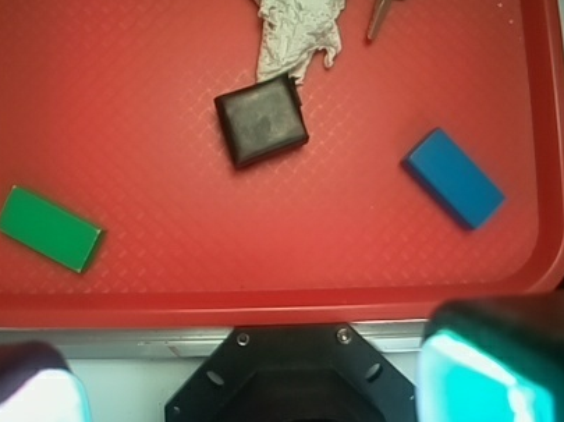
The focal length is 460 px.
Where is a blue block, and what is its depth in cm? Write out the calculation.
Pixel: (454, 177)
Endpoints: (418, 143), (489, 217)
Size in the image = √((489 − 418)² + (217 − 143)²) = 103 px
Actual size ≈ 6.2 cm
Depth = focal length × actual size ÷ size in the image = 460 × 6.2 ÷ 103 = 27.7 cm
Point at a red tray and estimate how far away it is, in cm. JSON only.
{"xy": [240, 291], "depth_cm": 27.5}
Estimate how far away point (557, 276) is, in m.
0.269
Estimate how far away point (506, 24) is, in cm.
28.4
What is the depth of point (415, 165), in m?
0.271
